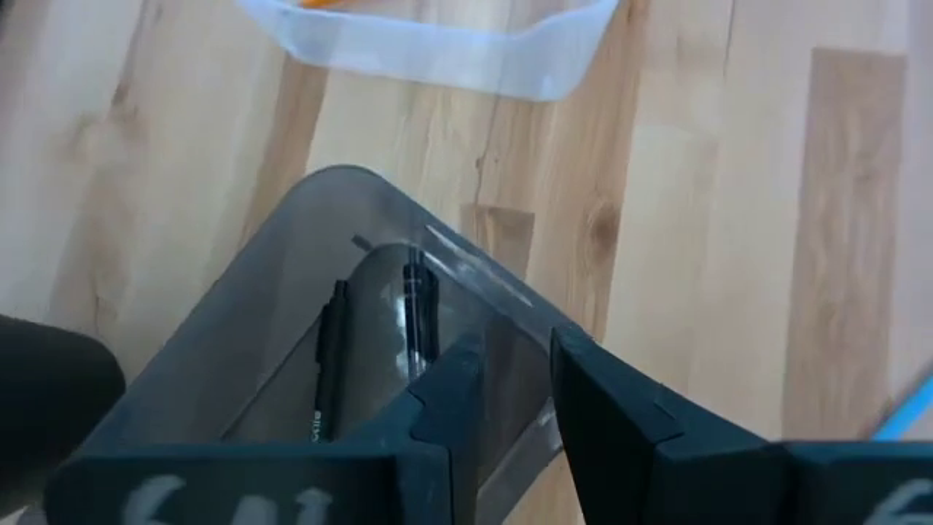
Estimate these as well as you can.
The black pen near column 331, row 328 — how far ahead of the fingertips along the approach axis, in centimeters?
12.2 cm forward.
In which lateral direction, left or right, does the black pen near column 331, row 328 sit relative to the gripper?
Hmm, left.
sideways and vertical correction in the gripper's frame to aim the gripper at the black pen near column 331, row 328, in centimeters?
Move the gripper 8.2 cm left and 5.7 cm down.
